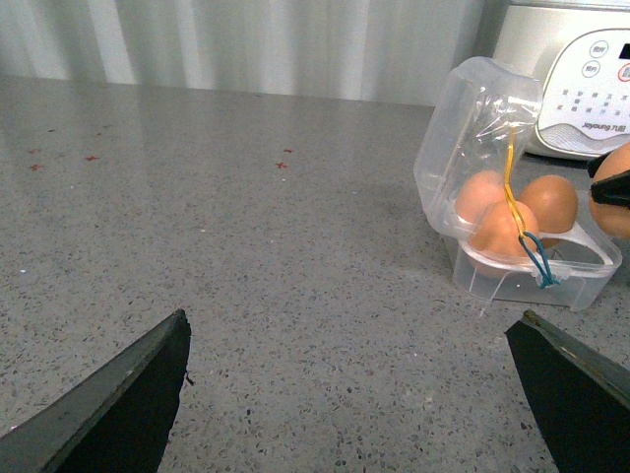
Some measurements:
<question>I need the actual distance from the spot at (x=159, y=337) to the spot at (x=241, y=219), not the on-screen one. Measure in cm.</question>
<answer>25.4</answer>
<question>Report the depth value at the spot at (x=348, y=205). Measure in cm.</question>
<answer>36.6</answer>
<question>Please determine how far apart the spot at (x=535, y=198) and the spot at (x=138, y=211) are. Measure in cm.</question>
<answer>31.4</answer>
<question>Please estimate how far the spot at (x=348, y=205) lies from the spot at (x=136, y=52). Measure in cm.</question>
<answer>58.7</answer>
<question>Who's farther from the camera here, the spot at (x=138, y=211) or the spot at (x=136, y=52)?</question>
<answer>spot at (x=136, y=52)</answer>
